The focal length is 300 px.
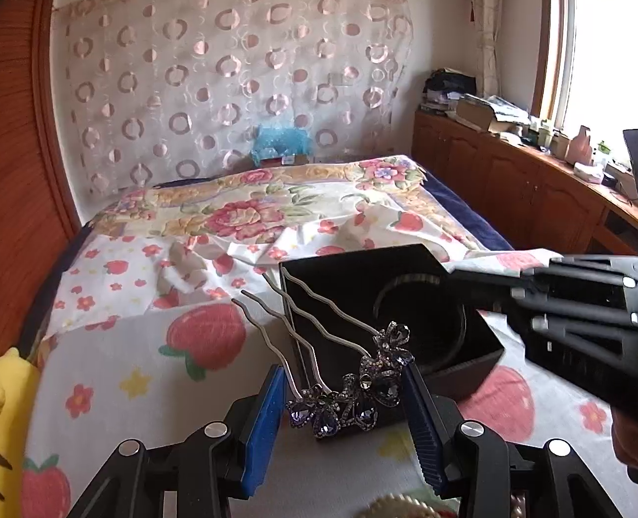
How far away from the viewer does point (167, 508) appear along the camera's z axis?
0.409 ft

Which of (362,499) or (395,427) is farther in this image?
(395,427)

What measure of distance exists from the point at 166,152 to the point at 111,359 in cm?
185.7

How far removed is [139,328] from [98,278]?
594 mm

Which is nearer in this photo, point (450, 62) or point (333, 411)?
point (333, 411)

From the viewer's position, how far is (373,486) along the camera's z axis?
0.477ft

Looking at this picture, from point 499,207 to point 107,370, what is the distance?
67.67 inches

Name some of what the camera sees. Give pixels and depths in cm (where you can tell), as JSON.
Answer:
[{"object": "jewelled hair comb", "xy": [350, 394], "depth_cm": 11.8}, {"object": "black jewelry box", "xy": [469, 355]}, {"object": "strawberry-print sheet", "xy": [148, 379], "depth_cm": 20.9}]

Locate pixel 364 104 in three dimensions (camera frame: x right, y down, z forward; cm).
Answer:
(28.6, -105.6, 185.6)

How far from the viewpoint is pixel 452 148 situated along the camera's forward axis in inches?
67.33

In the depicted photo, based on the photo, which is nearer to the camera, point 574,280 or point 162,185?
point 574,280

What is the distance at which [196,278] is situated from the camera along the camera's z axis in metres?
0.69

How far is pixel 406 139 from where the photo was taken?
208.9cm

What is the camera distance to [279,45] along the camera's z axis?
153.4 cm

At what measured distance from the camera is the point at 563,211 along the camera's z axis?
1.01 metres

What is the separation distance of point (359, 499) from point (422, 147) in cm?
222.1

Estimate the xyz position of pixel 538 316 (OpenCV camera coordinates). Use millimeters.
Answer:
(94, 22, 104)

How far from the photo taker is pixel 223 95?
5.337ft
